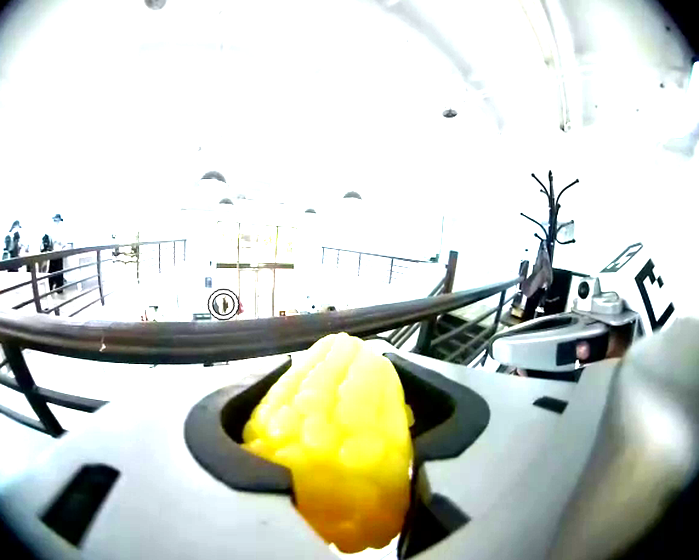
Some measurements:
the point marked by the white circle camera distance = 6.41 metres
